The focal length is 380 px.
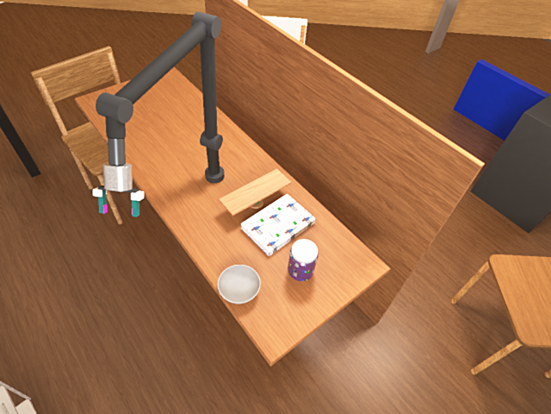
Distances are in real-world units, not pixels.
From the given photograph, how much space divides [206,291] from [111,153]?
131.5 centimetres

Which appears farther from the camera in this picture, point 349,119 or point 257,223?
point 349,119

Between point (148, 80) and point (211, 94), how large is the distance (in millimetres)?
298

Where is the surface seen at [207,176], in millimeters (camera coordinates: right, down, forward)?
(-266, -120, 1504)

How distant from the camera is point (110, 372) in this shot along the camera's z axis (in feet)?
5.996

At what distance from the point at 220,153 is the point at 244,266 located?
59.0 centimetres

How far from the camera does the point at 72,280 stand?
6.936ft

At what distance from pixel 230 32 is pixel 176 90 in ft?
1.284

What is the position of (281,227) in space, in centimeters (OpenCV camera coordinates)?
(2.0, 7.3, 137.5)

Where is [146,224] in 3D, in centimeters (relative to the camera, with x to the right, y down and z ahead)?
(-80.2, 11.0, 237.9)

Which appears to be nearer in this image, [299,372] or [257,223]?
[257,223]

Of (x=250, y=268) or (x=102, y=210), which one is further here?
(x=250, y=268)

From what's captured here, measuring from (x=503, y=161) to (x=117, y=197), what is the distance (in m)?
2.489

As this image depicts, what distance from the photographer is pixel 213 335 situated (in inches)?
77.36

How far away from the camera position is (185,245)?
1.336 meters

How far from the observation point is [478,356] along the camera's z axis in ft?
6.476

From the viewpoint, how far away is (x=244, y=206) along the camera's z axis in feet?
4.483

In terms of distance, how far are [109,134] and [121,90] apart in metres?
0.111

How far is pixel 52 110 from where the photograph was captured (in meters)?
2.044

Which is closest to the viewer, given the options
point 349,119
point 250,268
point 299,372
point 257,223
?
point 250,268

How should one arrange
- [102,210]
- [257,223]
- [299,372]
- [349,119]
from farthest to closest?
[299,372]
[349,119]
[257,223]
[102,210]

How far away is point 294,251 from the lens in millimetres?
1195

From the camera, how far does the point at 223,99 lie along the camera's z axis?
2.268 meters
